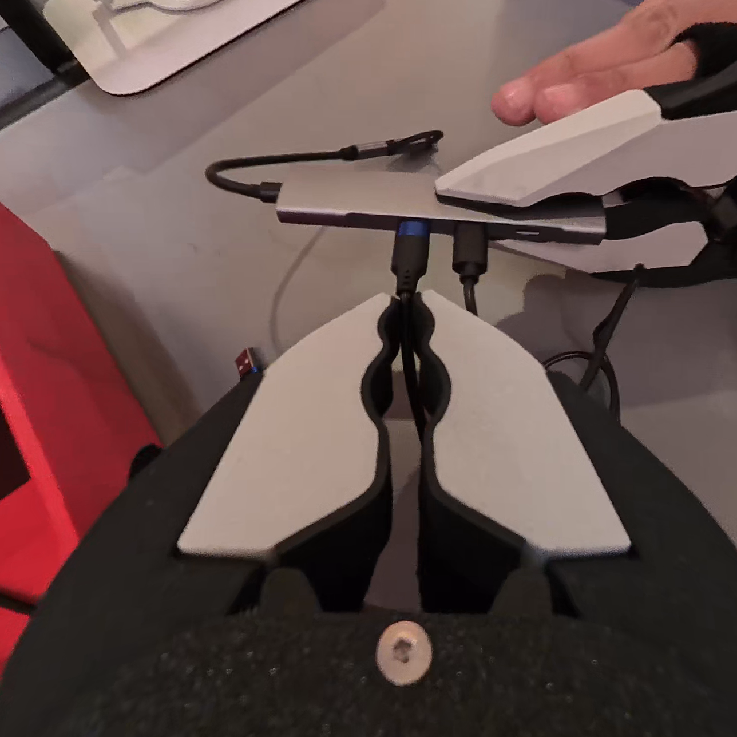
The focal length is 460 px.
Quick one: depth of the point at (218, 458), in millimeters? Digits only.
80

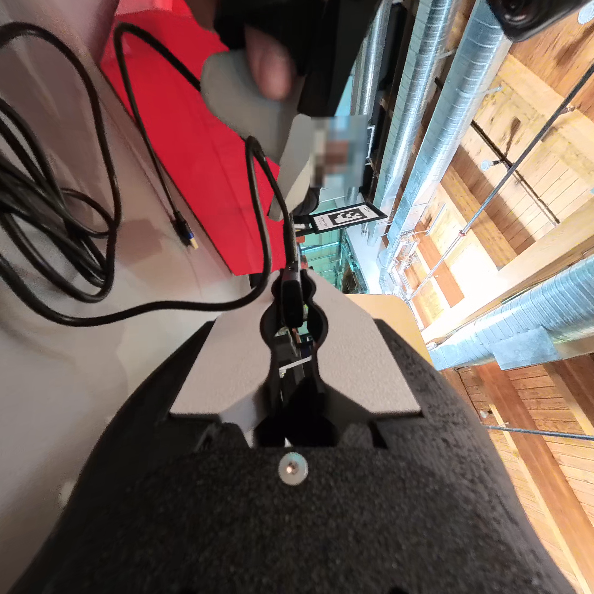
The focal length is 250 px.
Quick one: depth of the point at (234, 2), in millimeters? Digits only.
89

